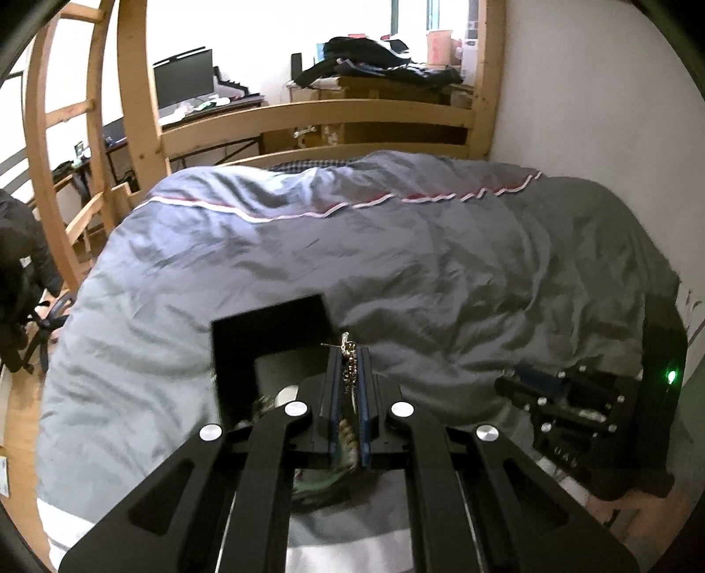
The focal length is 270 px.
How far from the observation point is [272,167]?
2.174 feet

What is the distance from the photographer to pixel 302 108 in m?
0.589

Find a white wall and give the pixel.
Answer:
[595,110]

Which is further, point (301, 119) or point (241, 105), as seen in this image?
point (241, 105)

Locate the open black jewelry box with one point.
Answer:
[273,326]

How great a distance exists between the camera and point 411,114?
0.685 m

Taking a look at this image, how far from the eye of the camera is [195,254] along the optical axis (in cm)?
36.4

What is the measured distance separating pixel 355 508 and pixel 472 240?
406 millimetres

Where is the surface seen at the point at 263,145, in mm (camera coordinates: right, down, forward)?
(-534, -912, 1432)

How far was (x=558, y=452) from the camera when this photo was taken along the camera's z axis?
10.2 centimetres

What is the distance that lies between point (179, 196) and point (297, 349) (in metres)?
0.350

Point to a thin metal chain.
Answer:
[350,368]

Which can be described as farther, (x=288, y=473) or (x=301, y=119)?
(x=301, y=119)

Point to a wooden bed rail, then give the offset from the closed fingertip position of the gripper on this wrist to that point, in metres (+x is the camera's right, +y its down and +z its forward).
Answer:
(317, 119), offset (-0.088, -0.507, 0.496)

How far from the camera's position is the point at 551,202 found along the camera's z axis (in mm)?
485

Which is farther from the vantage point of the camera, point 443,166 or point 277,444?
point 443,166

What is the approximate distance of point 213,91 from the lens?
113.5 centimetres

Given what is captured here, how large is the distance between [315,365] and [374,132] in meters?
0.783

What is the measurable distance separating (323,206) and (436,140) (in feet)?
2.073

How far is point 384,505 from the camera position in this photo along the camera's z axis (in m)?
0.182

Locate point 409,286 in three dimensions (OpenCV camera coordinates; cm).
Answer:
(7.7, -1.0, 35.0)
